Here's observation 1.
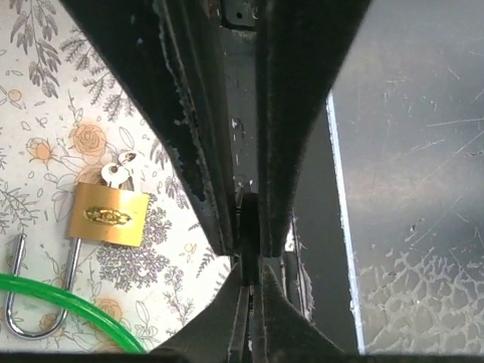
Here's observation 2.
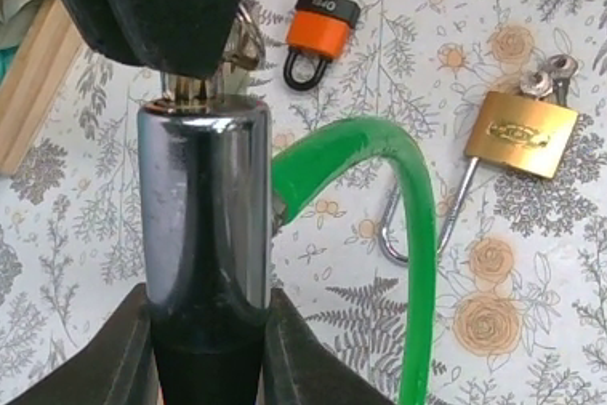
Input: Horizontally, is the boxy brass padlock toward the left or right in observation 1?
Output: left
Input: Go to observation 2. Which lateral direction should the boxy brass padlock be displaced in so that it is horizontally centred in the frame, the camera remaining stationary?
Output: left
